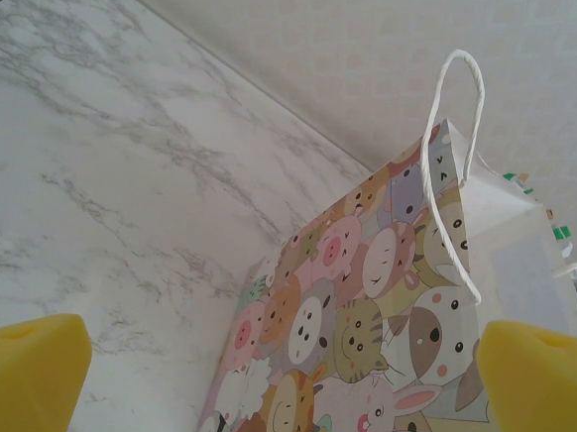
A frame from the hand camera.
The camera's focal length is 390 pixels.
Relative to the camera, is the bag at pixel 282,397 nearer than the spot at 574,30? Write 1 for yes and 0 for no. 1
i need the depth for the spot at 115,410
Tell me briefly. Maybe 11.8 in.
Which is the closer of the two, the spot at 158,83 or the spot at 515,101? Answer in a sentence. The spot at 158,83 is in front.
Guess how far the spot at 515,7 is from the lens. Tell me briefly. Depth: 19.4 in.
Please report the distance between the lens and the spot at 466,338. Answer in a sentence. It's roughly 6.5 in from the lens.
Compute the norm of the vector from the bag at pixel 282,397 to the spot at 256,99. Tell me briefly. Roughly 18.2 in in a straight line.
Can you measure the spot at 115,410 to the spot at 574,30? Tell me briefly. About 26.4 in apart.
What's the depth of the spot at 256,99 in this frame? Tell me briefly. Roughly 23.7 in.
